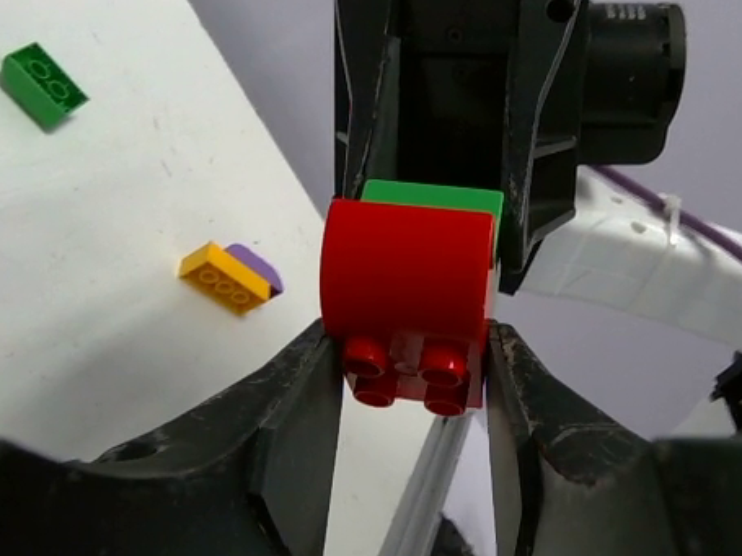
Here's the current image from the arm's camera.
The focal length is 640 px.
Q: If I exchange the positions of the long green brick at (38, 85) and the purple lego at (238, 250), which way does the long green brick at (38, 85) travel in this photo, left or right?
A: right
Q: From the camera's view, would pushing the long green brick at (38, 85) on its right side make it slide toward the purple lego at (238, 250)?
A: no
Q: If y coordinates were measured upward from the bottom edge of the photo, which of the purple lego at (238, 250) or the long green brick at (38, 85) would have the larger y?
A: the long green brick
